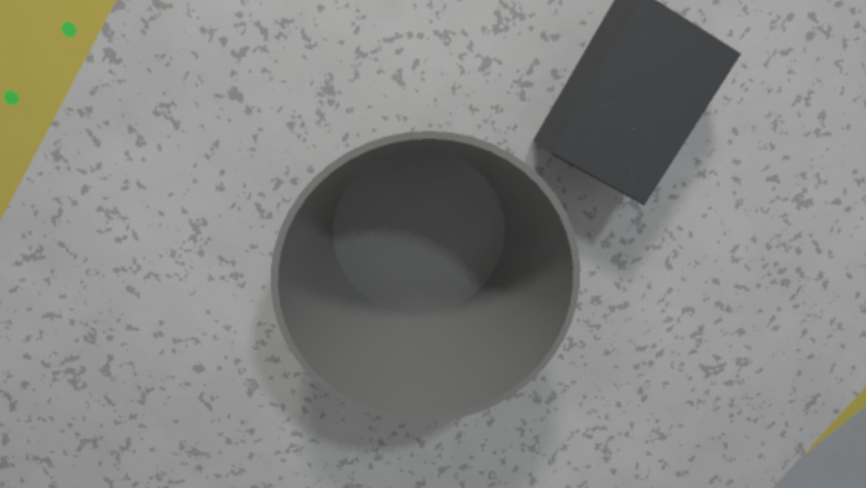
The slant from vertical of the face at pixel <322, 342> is 11°.
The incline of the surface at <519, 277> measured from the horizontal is 77°.
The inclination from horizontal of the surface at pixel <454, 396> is 80°.
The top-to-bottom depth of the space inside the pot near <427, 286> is 6.6 centimetres.
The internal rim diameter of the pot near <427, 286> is 10.7 centimetres.
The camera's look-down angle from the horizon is 72°.
